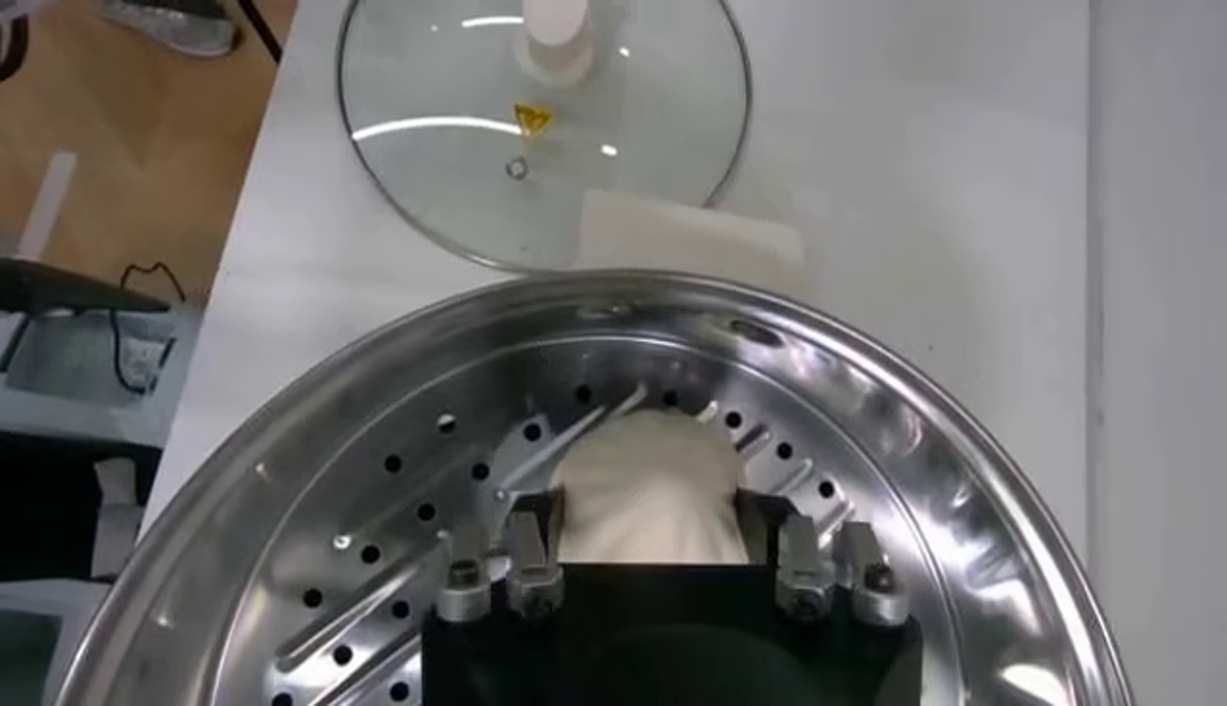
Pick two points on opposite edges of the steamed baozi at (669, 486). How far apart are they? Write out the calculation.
Real span ≈ 6.5 cm
Edge pixels: (562, 486), (737, 486)
Apparent span = 737 - 562 = 175 px
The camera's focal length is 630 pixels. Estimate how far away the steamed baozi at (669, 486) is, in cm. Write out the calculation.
Depth = focal length × real span / apparent span = 630 × 6.5 / 175 = 23.4 cm
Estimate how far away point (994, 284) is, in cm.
45.2
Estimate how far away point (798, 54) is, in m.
0.472
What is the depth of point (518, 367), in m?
0.235
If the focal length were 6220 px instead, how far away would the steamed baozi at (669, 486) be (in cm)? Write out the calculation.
Depth = focal length × real span / apparent span = 6220 × 6.5 / 175 = 231.0 cm
